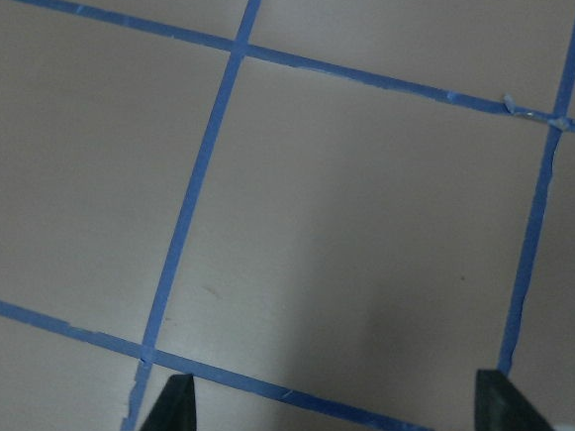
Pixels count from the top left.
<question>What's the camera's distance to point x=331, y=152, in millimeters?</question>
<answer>345 mm</answer>
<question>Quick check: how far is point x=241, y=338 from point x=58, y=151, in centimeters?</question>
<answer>20.5 cm</answer>
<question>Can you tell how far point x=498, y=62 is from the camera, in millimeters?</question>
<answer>343 mm</answer>
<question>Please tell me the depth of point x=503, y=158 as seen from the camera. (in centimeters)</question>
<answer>33.3 cm</answer>
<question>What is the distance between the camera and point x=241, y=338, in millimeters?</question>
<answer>331 mm</answer>
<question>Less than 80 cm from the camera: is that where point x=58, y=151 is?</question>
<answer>Yes</answer>
